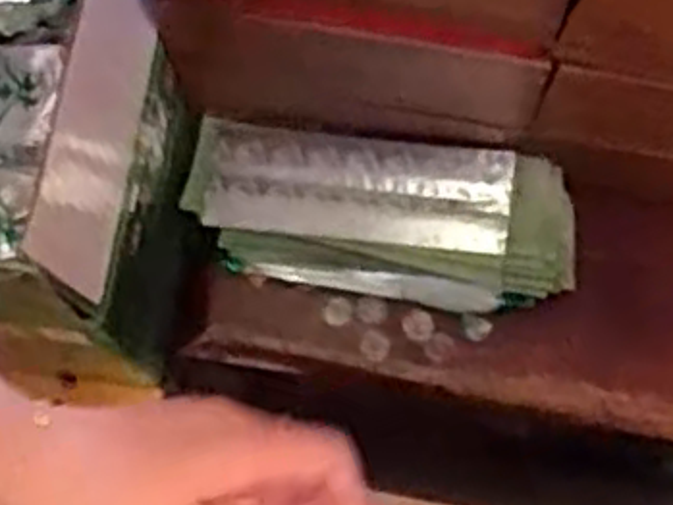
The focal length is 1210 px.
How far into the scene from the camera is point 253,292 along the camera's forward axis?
0.92 meters

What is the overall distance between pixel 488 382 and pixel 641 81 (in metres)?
0.29

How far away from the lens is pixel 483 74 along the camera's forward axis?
29.69 inches

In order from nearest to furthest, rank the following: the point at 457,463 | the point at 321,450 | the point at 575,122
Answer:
the point at 321,450, the point at 575,122, the point at 457,463

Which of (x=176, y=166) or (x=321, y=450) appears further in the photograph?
(x=176, y=166)

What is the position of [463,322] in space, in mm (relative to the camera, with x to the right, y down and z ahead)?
(97, 53, 914)

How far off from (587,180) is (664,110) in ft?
0.54

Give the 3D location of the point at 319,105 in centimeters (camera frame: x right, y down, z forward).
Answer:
(-1.2, -10.5, 85.6)

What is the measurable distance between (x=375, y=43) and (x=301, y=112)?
15.7cm

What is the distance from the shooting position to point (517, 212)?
34.06 inches

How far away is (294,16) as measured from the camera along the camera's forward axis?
0.71 meters

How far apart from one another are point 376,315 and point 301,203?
11.0cm

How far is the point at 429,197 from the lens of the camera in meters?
0.87

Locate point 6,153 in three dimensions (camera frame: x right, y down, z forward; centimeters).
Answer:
(-22.4, -6.8, 82.7)

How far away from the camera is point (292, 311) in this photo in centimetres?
92.3

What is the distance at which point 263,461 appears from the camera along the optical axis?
43.2 cm

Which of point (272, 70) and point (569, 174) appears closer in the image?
point (272, 70)

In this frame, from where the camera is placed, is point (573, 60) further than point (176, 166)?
No

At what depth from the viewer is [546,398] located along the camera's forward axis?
914mm

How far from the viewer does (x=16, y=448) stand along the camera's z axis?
1.319ft

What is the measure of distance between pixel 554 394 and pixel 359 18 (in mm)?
352

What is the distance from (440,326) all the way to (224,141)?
215 millimetres

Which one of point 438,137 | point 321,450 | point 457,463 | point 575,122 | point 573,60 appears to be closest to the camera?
point 321,450
